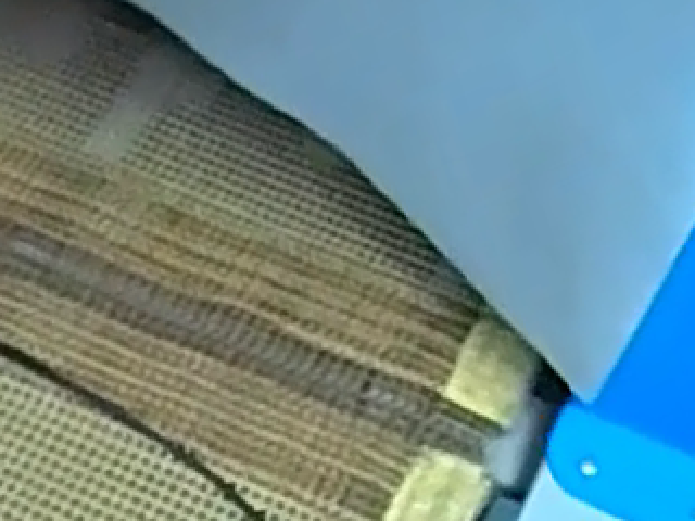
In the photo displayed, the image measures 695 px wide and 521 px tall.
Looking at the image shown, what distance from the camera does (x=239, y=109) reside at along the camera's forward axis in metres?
0.66

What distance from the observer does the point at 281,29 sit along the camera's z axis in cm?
56.7

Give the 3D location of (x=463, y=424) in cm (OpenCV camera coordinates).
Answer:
(4.5, 6.3, 56.9)

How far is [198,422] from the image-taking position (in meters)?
0.56

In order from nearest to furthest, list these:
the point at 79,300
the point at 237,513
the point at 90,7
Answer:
the point at 237,513 → the point at 79,300 → the point at 90,7

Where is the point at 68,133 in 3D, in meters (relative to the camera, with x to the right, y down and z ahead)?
(-0.123, -0.056, 0.645)

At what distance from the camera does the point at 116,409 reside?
22.12 inches

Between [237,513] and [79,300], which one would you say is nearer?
[237,513]

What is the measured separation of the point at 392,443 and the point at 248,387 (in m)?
0.06

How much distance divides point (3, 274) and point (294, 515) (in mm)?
162

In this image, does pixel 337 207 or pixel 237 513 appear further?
pixel 337 207

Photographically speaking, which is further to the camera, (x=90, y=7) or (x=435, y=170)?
(x=90, y=7)

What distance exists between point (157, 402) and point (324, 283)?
3.38 inches

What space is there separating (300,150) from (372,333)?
9.9cm

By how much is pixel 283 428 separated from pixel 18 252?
0.453 ft

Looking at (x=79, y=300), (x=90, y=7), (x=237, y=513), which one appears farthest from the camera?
(x=90, y=7)

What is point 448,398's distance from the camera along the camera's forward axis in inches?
22.56

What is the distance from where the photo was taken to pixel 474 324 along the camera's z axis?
59.2cm

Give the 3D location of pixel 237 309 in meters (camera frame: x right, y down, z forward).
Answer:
(-0.044, 0.020, 0.589)

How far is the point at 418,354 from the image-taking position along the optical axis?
0.58 meters

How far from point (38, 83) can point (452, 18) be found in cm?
24.5

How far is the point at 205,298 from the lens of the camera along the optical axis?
1.940ft

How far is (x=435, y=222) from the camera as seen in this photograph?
0.58 m
